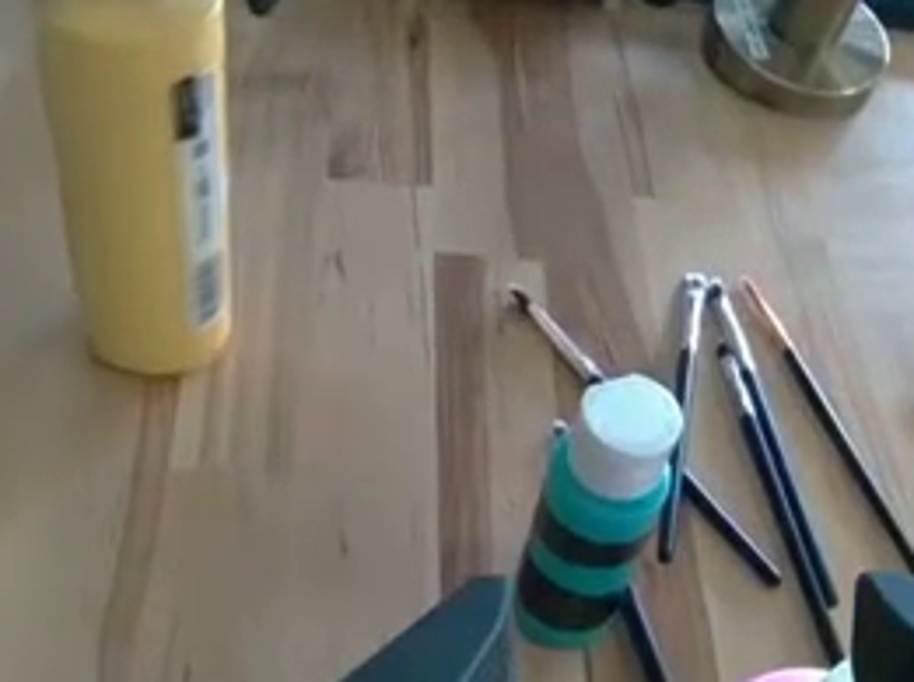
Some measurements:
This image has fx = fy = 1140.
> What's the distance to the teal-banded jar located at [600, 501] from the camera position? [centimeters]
About 30.0 centimeters.
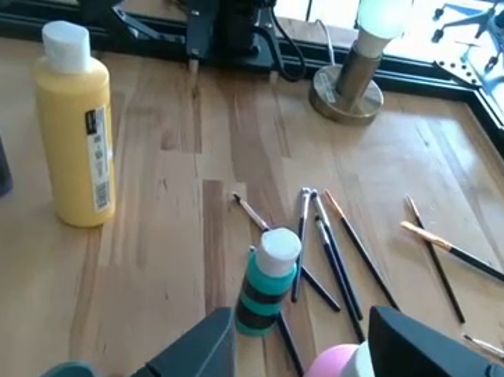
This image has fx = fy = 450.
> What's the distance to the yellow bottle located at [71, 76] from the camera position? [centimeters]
About 28.9 centimeters.
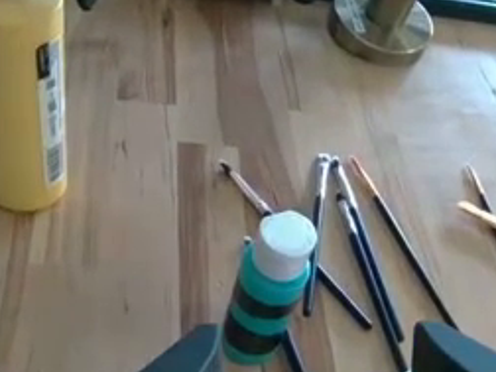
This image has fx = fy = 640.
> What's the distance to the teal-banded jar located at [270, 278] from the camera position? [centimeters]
About 29.8 centimeters.
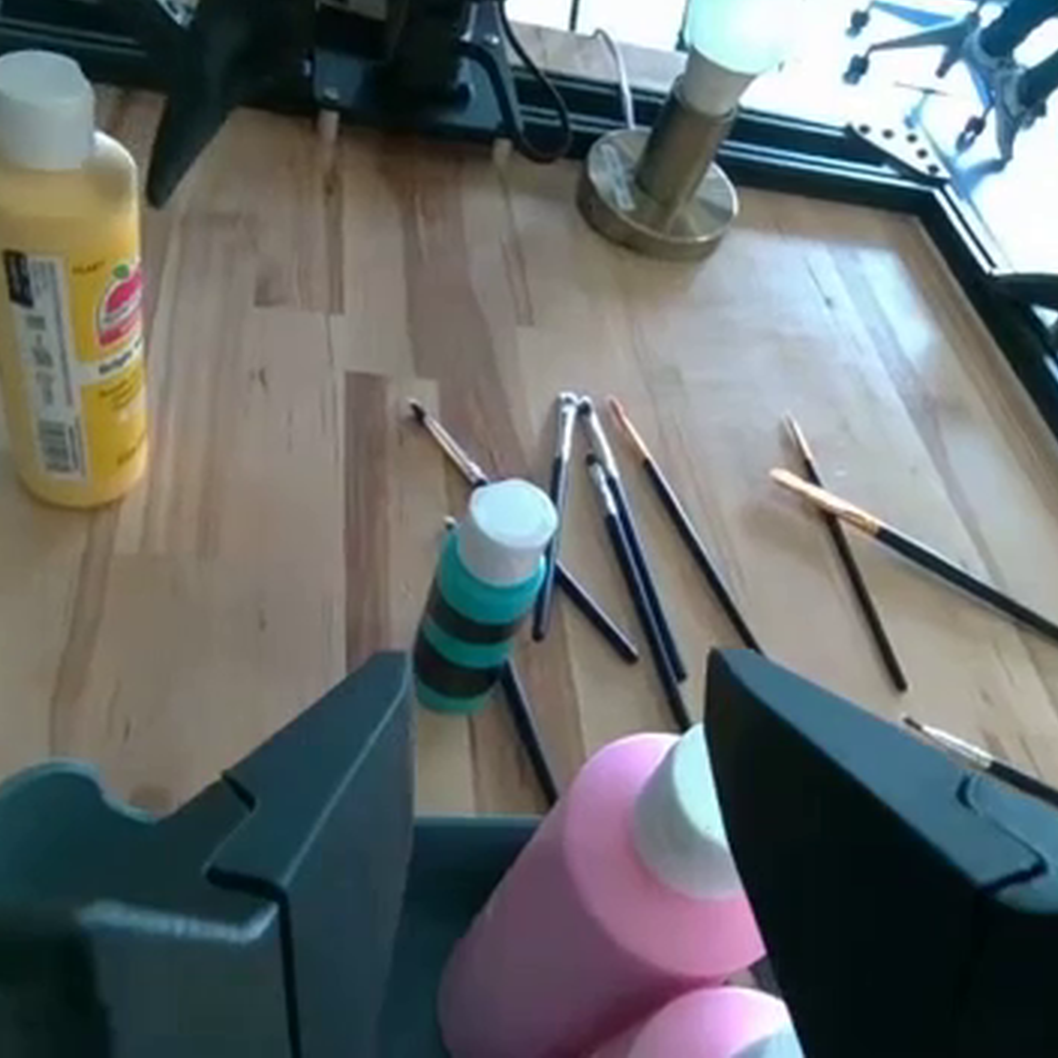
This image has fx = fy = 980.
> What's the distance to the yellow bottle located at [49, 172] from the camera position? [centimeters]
About 28.9 centimeters.
